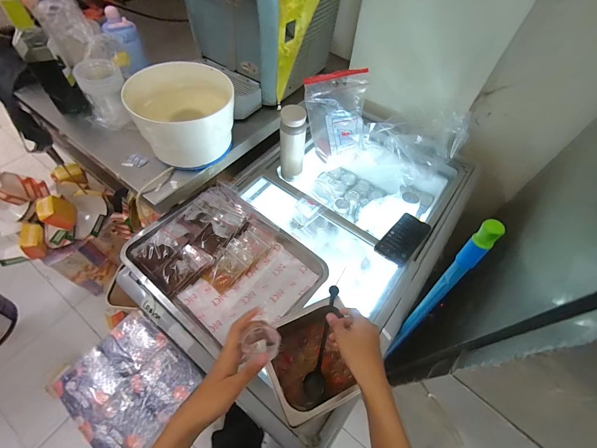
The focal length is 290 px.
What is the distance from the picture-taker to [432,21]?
0.77 m

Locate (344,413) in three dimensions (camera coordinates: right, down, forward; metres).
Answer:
(0.085, 0.349, 0.533)

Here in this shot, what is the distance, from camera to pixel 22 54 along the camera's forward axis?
0.65m

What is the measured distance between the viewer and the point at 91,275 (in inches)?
52.23

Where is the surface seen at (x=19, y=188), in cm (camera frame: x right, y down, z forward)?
(-110.8, -14.1, 114.6)

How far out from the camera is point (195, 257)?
661mm

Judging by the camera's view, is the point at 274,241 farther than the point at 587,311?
Yes

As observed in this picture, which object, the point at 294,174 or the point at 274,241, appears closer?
the point at 274,241

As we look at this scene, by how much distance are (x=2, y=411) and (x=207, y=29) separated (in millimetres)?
1909

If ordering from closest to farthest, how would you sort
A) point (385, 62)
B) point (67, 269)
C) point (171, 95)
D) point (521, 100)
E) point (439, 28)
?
point (171, 95), point (439, 28), point (385, 62), point (521, 100), point (67, 269)

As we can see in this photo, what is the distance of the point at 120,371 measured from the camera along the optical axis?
0.93m

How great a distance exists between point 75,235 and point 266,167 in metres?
0.91

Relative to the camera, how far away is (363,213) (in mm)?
999

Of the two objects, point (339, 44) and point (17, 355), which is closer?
point (339, 44)

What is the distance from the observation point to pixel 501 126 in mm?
1038

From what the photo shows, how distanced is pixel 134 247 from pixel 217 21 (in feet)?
2.00

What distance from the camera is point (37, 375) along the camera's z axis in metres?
1.40

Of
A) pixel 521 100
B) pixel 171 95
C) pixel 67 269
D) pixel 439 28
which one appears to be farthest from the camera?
pixel 67 269

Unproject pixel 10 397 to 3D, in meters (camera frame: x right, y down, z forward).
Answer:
(-1.362, 0.819, 1.367)

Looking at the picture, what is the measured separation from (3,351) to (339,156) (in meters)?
1.73

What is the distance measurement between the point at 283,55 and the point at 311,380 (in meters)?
0.76

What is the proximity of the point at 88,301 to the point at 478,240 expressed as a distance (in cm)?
177.5

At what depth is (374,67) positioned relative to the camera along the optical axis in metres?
0.91
